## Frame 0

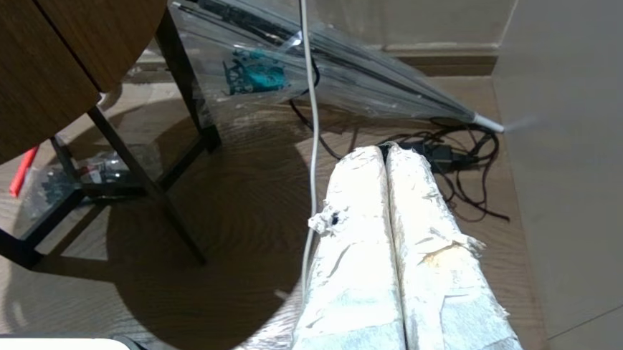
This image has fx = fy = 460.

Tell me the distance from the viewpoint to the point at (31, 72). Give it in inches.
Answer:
12.5 in
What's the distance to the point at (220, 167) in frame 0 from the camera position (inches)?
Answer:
35.3 in
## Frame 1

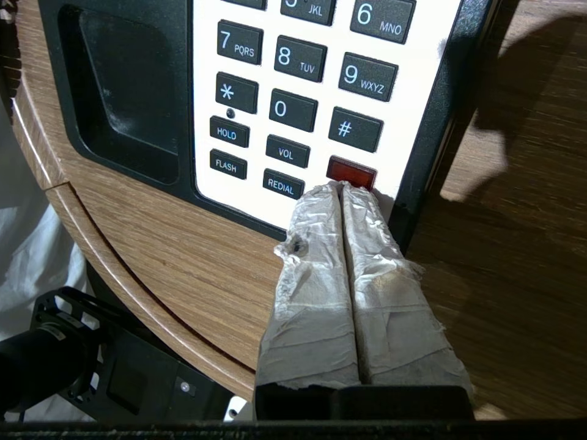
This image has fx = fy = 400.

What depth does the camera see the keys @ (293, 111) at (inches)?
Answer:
4.7 in
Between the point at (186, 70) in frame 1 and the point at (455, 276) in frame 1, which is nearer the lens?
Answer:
The point at (186, 70) in frame 1
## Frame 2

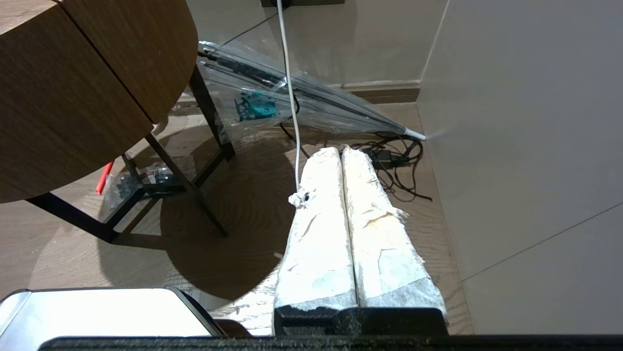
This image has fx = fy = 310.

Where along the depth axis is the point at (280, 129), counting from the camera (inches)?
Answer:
37.9 in
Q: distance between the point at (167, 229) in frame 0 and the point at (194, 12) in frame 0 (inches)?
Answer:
14.7 in
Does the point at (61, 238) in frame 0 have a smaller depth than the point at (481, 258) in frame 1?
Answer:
No
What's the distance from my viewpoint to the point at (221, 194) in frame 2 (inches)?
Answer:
33.4 in
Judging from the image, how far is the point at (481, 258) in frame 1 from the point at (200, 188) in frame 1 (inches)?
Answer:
4.3 in
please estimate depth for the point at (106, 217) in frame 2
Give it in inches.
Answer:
29.1 in
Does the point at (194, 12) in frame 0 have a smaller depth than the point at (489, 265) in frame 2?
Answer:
No
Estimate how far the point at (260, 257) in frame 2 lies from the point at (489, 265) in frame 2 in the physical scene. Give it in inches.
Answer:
19.3 in
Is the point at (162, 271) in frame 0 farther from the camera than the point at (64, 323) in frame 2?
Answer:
Yes
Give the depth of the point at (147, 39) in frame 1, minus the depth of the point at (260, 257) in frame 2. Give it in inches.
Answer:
-24.5 in
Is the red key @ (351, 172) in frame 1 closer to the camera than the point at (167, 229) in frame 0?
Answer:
Yes
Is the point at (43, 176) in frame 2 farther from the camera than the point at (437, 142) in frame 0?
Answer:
No
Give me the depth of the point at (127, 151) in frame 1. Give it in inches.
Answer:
6.7 in
